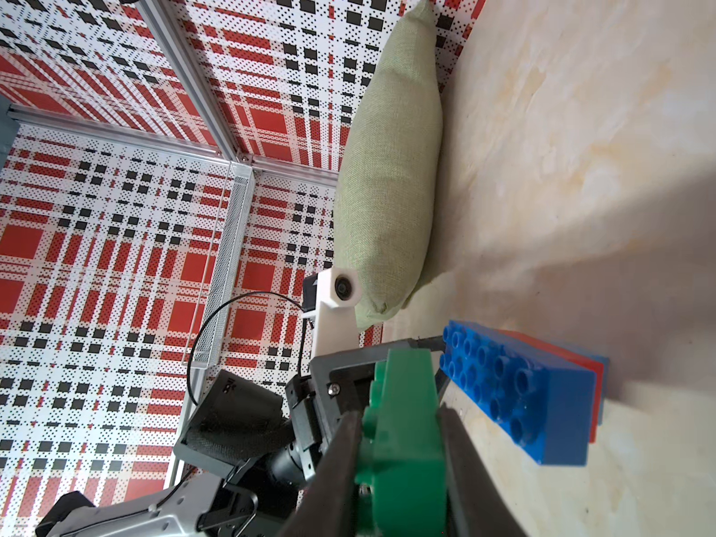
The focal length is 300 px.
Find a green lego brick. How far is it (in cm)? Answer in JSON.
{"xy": [406, 419], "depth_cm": 8.6}
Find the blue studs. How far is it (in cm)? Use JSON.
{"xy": [499, 381], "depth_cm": 12.9}
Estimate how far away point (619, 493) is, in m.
0.135
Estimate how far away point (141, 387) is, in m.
0.683
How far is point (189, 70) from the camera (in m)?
0.522
